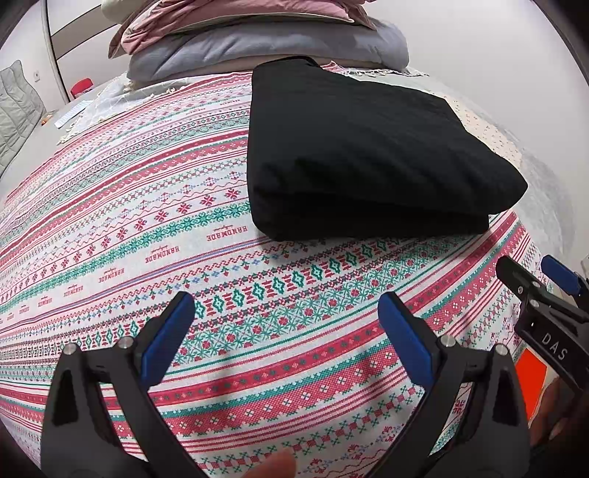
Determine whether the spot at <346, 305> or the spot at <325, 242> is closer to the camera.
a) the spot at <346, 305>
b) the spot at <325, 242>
a
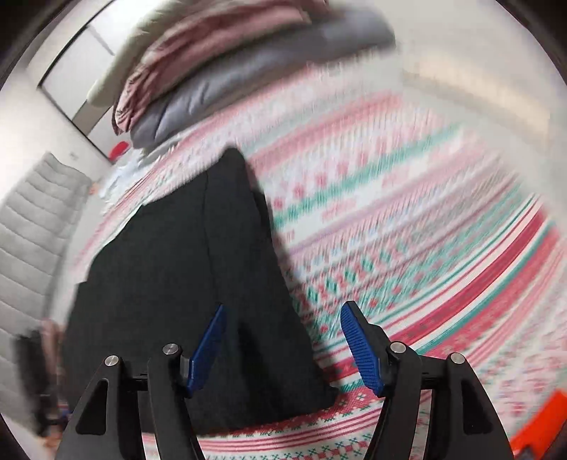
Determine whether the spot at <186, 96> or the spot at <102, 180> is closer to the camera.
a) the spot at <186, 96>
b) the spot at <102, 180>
a
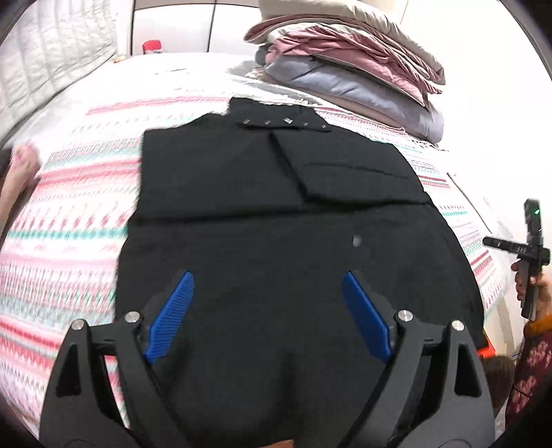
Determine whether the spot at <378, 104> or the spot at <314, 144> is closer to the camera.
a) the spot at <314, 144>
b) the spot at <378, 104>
a
